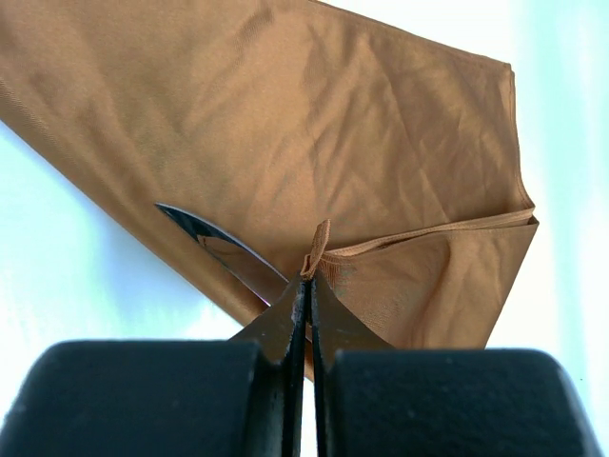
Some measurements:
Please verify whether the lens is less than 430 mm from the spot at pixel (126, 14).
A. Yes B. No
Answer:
A. Yes
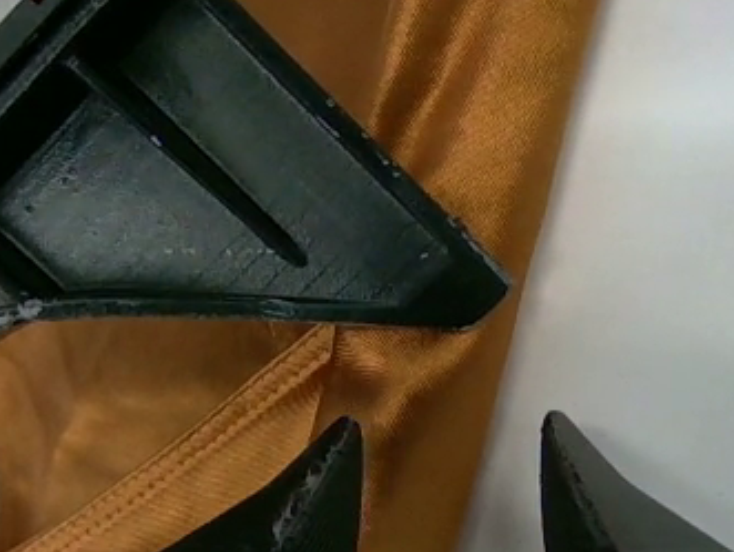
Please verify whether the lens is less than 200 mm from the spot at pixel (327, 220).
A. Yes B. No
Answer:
A. Yes
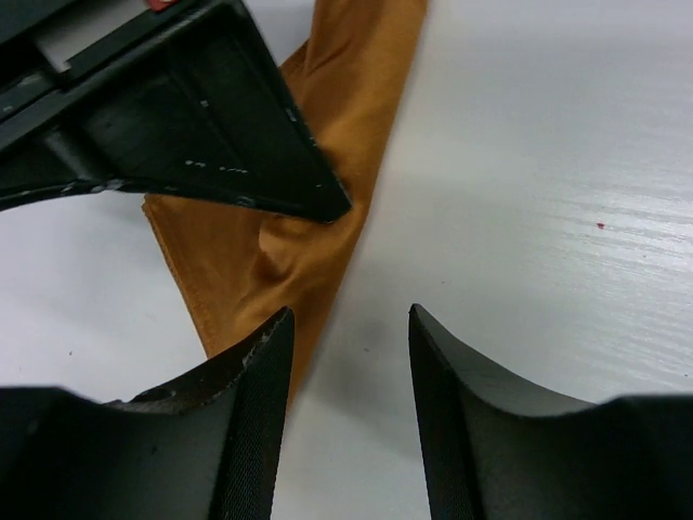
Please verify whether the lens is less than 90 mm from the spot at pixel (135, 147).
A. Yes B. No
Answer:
B. No
